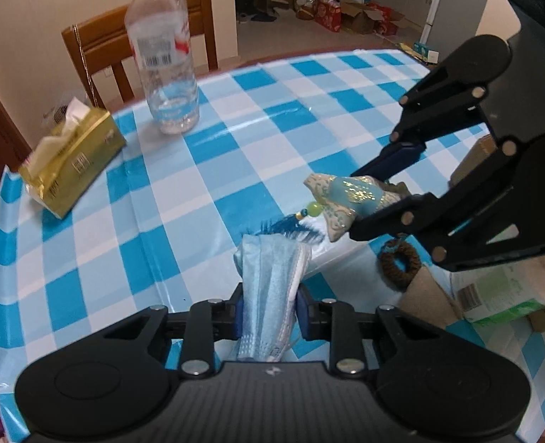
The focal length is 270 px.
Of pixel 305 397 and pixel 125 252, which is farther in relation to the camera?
pixel 125 252

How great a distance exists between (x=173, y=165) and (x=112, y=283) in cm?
15.0

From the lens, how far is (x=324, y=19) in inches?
95.09

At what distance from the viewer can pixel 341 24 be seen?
7.916 ft

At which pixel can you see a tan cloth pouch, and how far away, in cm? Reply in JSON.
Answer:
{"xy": [427, 300], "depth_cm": 19.4}

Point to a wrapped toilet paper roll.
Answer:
[503,290]

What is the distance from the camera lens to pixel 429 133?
0.435 ft

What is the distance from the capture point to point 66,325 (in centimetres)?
19.1

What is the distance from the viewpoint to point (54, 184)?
0.729 ft

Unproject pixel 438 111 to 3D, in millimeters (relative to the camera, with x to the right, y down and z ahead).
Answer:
(92, -61, 116)

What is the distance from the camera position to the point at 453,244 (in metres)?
0.093

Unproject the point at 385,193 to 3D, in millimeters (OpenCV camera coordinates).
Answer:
(71, -18, 156)

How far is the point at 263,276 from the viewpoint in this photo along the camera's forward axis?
0.137 m

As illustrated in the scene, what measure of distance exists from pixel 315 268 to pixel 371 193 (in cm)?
10.3

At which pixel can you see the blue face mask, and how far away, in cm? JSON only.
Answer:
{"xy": [271, 283], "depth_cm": 13.7}

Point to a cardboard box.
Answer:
[471,162]

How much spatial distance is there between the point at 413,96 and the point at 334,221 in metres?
0.096

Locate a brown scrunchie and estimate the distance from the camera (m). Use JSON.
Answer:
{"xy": [400, 260], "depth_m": 0.236}

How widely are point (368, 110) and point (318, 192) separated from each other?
0.273 meters

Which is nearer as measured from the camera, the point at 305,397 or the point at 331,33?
the point at 305,397

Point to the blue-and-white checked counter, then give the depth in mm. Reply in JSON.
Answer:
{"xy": [191, 187], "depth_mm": 276}

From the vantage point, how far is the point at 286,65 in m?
0.416

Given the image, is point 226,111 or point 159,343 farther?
point 226,111
